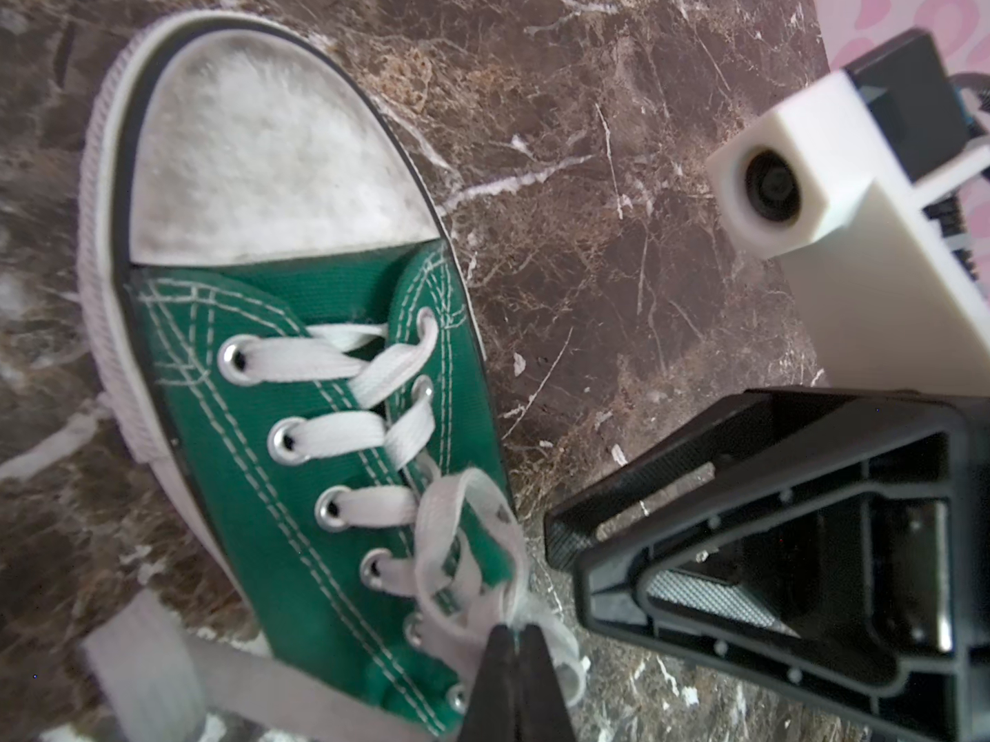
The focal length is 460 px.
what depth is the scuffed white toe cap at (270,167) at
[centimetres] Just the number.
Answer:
9.9
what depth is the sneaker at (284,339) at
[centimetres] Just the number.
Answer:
9.6
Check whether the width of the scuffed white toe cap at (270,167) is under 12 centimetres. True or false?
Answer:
True.
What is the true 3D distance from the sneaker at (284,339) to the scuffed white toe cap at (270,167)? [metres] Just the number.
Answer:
0.035
